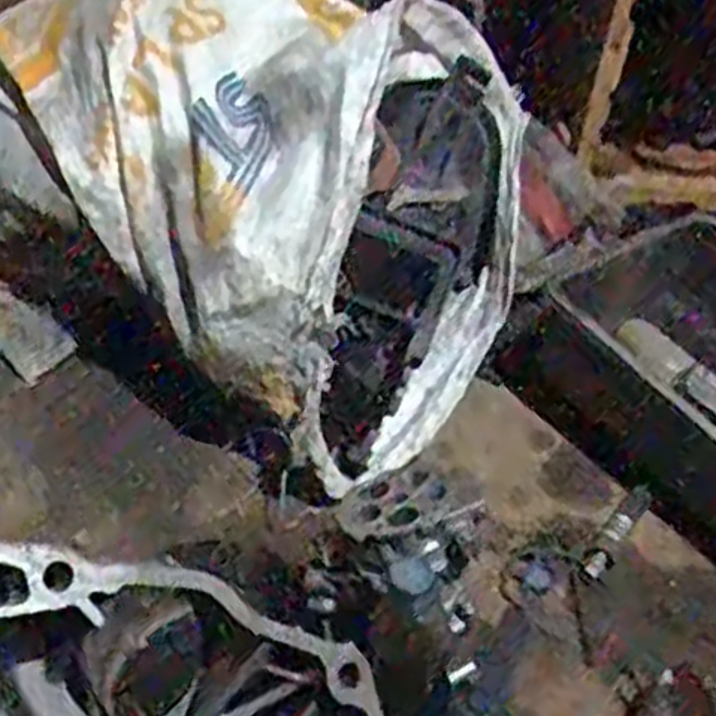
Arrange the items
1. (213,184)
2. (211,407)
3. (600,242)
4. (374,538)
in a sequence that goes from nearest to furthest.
(374,538), (213,184), (211,407), (600,242)

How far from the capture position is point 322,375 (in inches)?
36.08

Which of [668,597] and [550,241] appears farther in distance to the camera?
[550,241]

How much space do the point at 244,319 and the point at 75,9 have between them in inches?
14.25

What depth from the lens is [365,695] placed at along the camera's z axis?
51.7 cm

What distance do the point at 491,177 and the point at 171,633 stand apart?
2.160ft

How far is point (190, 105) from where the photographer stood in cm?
92.3

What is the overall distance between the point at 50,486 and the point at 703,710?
0.645 metres

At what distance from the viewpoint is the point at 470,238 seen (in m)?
1.027

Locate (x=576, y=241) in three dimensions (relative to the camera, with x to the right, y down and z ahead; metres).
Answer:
(0.259, -0.138, 1.197)

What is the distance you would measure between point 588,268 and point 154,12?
568 mm

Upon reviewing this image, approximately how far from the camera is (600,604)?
0.949 metres

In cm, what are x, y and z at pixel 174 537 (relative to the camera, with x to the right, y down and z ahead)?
(-18.1, 17.7, 100.6)

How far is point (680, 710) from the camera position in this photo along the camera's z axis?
34.67 inches

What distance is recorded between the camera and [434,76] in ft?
3.250

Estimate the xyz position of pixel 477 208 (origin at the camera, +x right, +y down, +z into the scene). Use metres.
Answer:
(0.122, -0.152, 1.029)

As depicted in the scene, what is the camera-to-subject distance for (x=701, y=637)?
0.926 m

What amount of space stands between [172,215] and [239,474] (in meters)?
0.263

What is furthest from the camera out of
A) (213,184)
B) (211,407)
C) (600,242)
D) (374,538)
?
(600,242)

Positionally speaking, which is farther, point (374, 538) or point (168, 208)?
point (168, 208)

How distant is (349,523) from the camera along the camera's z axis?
30.19 inches

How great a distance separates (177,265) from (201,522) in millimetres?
257
